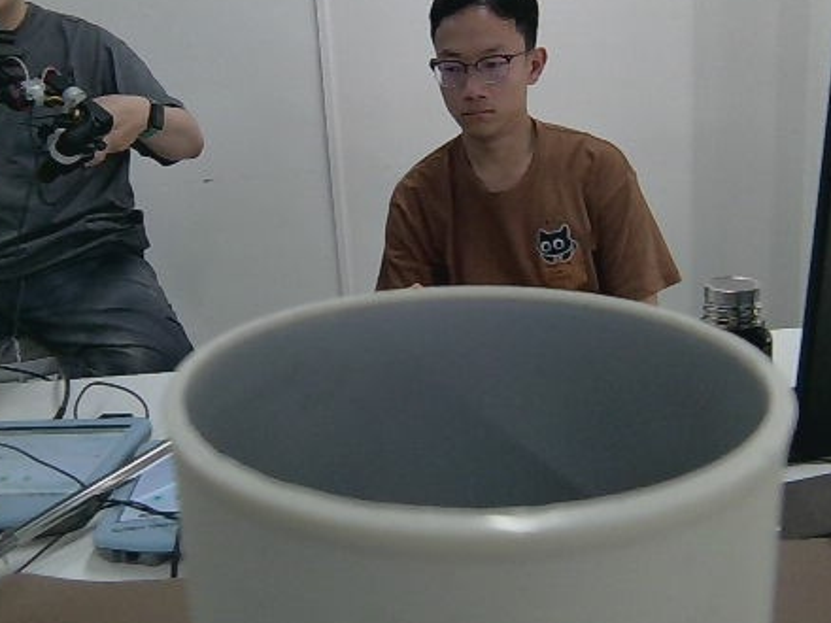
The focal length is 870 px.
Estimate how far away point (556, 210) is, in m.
1.512
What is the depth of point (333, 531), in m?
0.089
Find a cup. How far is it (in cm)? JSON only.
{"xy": [359, 467], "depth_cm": 15.8}
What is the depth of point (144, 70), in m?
1.740
